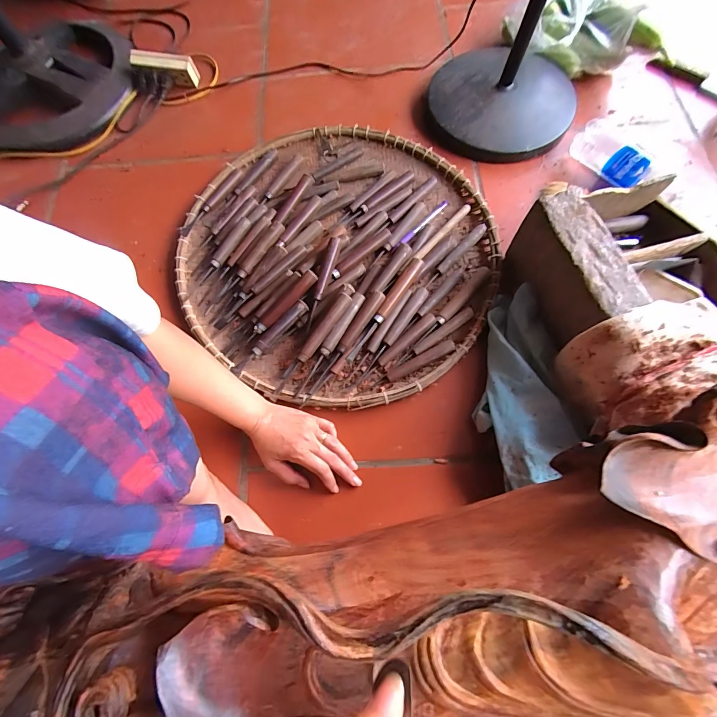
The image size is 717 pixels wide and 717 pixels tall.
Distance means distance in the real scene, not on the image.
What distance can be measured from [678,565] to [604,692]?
0.079 meters

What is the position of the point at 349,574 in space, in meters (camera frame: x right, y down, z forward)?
(-0.007, 0.149, 0.250)

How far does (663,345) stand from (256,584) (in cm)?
43.9

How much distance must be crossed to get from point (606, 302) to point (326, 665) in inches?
17.65

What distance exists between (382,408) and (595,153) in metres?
0.602

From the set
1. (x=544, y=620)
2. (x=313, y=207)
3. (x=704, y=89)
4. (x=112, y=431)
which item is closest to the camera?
(x=112, y=431)

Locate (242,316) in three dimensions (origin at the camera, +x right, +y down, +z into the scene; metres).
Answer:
(-0.188, -0.067, 0.563)

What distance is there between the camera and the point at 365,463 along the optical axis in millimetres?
503

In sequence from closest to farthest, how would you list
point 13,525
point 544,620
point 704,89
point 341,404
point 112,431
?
1. point 13,525
2. point 112,431
3. point 544,620
4. point 341,404
5. point 704,89

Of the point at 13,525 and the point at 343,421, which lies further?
the point at 343,421

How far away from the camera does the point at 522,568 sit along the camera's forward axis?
0.744ft

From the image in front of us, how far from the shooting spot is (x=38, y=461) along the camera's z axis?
5.25 inches

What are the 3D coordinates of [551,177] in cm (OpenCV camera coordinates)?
(35.5, -33.8, 66.8)

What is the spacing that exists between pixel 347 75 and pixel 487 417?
76.3cm

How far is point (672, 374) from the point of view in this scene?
0.371 metres

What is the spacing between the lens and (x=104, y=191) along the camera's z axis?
69.6 cm

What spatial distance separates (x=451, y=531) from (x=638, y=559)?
10.5cm

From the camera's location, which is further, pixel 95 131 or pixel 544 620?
pixel 95 131

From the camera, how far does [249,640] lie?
22.2cm

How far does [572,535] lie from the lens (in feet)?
0.752

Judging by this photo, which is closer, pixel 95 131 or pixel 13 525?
pixel 13 525

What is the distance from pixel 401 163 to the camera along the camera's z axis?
2.217ft

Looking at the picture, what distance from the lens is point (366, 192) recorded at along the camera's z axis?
644 millimetres
